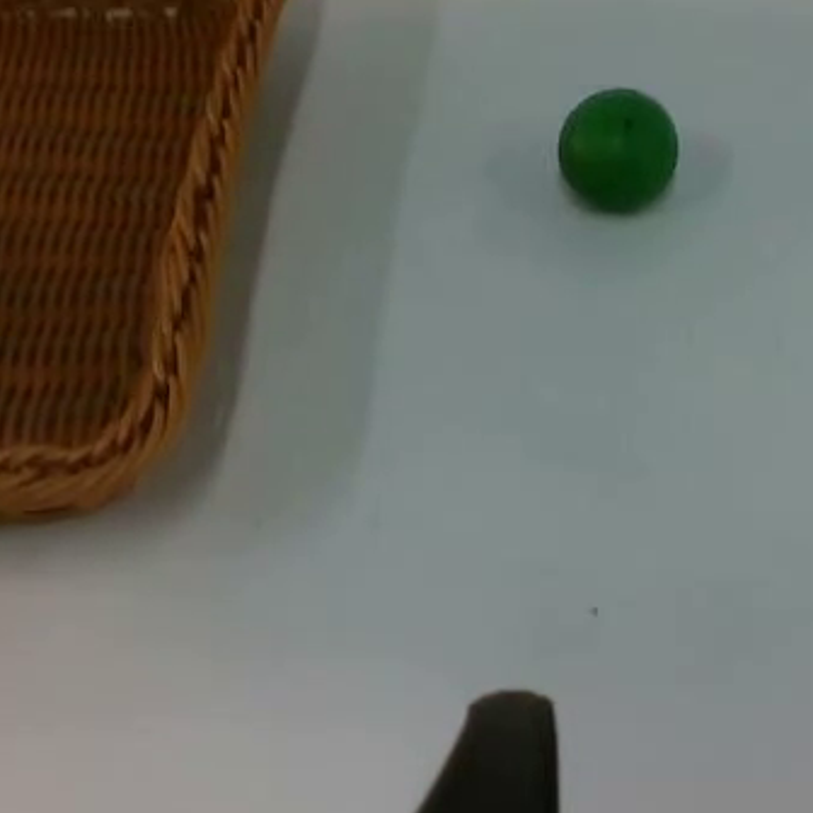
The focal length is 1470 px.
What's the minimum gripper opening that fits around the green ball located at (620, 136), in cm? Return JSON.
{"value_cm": 4.2}
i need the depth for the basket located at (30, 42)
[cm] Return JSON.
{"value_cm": 59.8}
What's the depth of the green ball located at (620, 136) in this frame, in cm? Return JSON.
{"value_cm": 52.2}
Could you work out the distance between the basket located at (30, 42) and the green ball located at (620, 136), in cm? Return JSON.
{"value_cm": 25.1}
